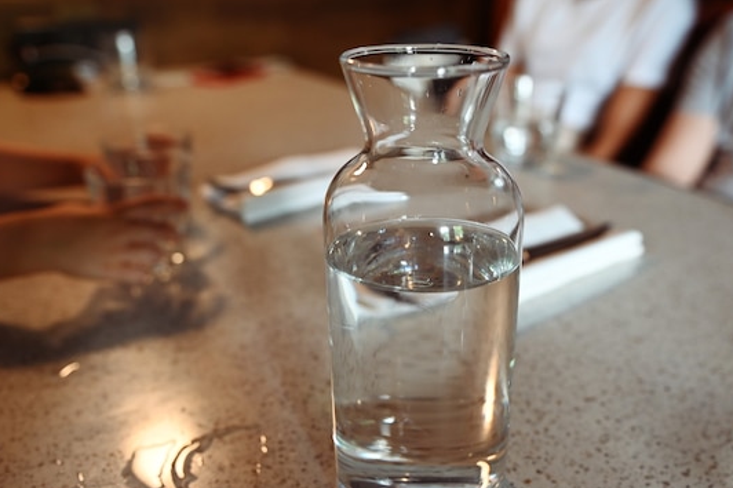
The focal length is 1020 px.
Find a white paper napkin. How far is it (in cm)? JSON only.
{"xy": [277, 186], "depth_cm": 76.4}
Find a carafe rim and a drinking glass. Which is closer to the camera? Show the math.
Carafe rim: pixel (425, 69), depth ≈ 43.5 cm
Drinking glass: pixel (145, 174), depth ≈ 74.5 cm
Compare the depths: 43.5 < 74.5
Closer to the camera: carafe rim
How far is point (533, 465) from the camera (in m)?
0.511
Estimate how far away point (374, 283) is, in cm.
46.9
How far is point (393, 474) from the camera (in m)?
0.470
